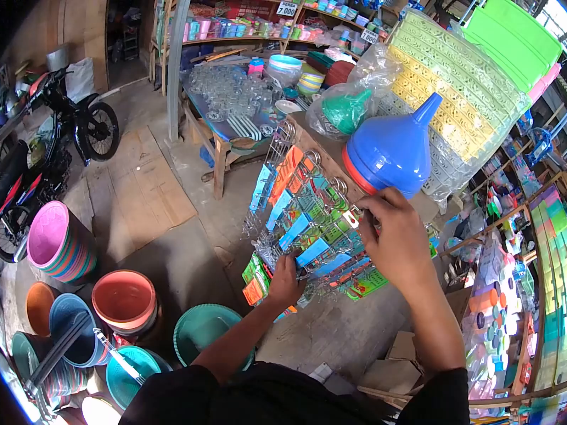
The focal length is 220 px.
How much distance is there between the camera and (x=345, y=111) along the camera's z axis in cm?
32.3

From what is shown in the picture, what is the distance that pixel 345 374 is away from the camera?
115.7 centimetres

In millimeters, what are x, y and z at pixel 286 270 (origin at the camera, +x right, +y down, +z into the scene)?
(6, 134, 499)

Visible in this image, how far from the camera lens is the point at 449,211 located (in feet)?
1.324

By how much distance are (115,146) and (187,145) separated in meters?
0.702

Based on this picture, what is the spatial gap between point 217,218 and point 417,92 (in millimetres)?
1465

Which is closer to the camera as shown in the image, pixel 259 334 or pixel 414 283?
pixel 414 283

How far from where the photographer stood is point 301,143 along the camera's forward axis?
0.373m

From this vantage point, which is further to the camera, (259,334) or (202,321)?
(202,321)

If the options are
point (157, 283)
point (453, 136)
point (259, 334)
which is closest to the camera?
point (453, 136)

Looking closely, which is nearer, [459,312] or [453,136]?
[453,136]

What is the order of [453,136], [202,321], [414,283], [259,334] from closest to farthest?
[414,283], [453,136], [259,334], [202,321]

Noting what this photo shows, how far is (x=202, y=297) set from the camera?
121.0 cm

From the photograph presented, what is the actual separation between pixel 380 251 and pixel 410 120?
0.630 ft

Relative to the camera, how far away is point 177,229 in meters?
1.364

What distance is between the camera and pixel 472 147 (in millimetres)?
246

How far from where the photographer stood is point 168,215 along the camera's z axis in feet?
4.532

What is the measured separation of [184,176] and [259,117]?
766mm

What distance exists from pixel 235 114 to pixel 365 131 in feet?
3.860

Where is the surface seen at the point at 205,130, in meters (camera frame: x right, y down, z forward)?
(-0.614, -0.640, 1.554)

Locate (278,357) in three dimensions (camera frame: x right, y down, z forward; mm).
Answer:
(-49, 932, 1181)

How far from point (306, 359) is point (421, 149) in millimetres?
1433

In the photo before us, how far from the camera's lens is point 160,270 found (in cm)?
120.1
